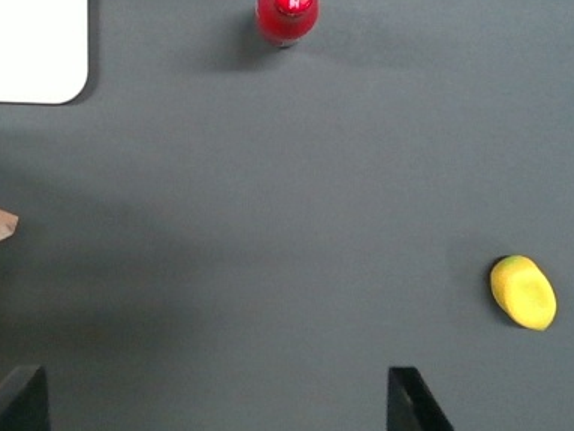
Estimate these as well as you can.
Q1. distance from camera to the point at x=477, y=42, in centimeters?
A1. 60.3 cm

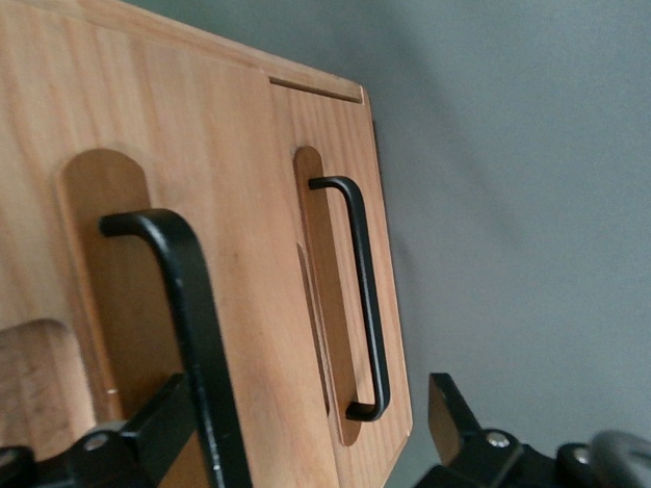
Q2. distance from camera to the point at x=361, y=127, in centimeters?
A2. 33.9 cm

